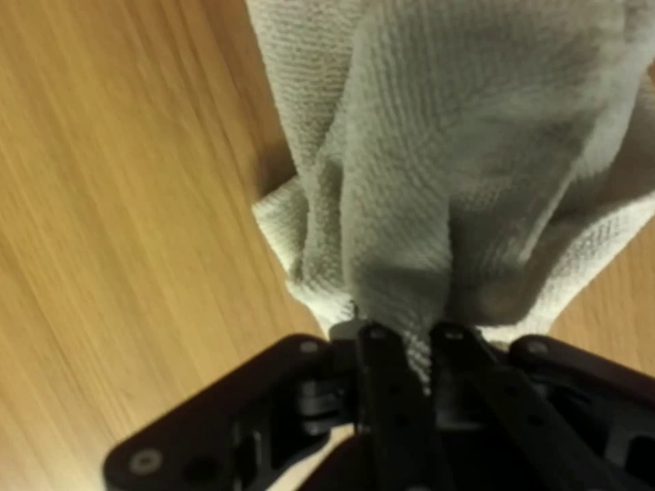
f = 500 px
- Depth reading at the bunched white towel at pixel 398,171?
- ~13.8 centimeters
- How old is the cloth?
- The photo can't show how old the cloth is.
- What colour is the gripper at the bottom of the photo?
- The gripper is black.
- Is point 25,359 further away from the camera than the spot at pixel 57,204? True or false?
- true
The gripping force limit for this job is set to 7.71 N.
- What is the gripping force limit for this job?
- The gripping force limit is 7.71 N.
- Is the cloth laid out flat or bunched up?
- Bunched up
